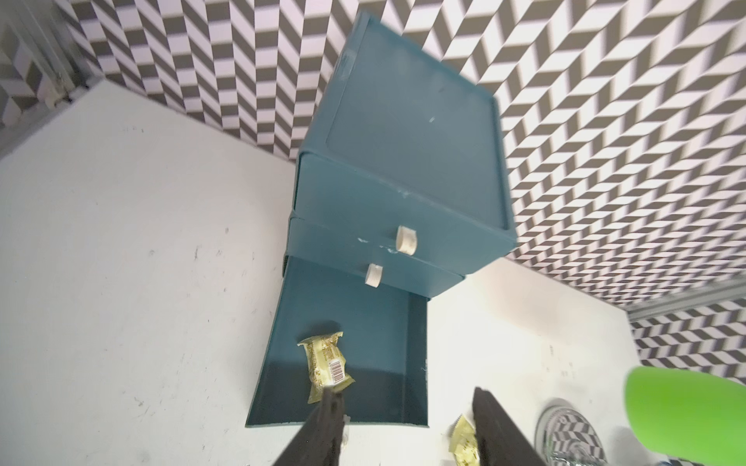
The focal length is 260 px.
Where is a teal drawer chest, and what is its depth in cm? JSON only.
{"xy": [403, 160], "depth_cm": 20.3}
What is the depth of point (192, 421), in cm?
26.3
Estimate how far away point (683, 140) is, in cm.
33.8
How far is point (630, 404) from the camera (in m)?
0.280
